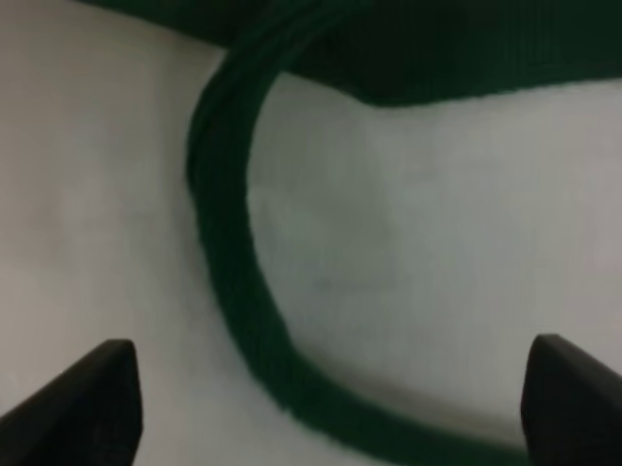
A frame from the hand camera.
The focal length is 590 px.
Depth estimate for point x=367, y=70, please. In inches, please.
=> 6.6 in.
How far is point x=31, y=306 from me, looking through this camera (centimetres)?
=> 20.2 cm.
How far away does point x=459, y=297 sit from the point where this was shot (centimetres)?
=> 19.3 cm.
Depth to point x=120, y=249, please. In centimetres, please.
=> 19.3 cm.
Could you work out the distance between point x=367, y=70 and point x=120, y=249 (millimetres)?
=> 97 mm.
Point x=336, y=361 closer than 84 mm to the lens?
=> No.
